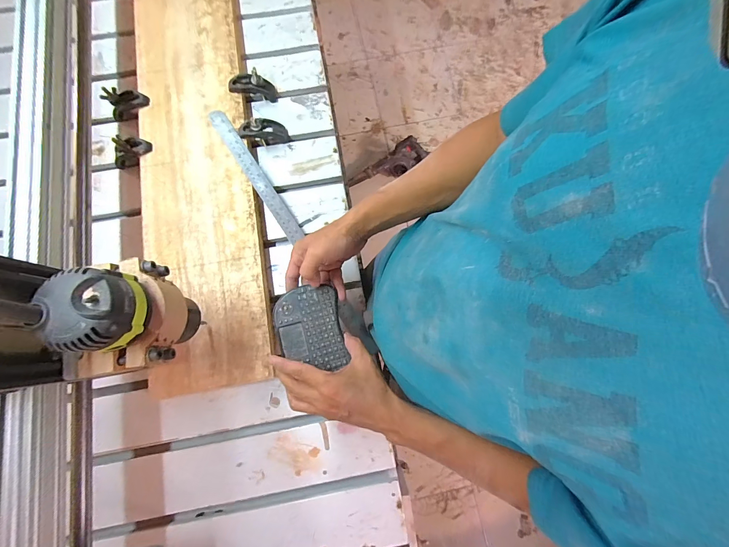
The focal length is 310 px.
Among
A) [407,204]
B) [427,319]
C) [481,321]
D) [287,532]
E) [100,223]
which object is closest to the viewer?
[481,321]

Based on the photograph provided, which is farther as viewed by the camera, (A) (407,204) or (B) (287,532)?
(B) (287,532)

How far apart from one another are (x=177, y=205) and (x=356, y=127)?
3.747 ft

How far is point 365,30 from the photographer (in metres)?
1.576

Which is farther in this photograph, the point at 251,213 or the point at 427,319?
the point at 251,213

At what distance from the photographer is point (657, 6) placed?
0.155m

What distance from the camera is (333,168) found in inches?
23.78

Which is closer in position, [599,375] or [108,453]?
[599,375]

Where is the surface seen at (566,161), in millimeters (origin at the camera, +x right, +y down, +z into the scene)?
(114, -63, 178)

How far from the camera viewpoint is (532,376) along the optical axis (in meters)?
0.198

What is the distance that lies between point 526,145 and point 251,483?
1.888ft

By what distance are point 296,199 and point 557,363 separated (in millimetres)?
514

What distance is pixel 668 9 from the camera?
0.152 m

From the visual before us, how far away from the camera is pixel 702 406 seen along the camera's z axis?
0.414 ft

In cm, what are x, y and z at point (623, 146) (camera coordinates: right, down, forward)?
(12.6, -6.2, 15.3)

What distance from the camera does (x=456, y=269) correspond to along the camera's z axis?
0.283 meters

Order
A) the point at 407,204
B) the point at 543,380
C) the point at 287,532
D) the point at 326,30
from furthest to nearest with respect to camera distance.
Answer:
the point at 326,30 → the point at 287,532 → the point at 407,204 → the point at 543,380

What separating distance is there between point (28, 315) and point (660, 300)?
425mm

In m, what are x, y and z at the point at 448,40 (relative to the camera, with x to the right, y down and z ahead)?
(0.425, -1.178, 1.593)

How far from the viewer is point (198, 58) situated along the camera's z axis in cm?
61.3

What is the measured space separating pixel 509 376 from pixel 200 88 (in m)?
0.701

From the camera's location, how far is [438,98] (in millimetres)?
1533

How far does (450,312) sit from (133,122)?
0.713 metres
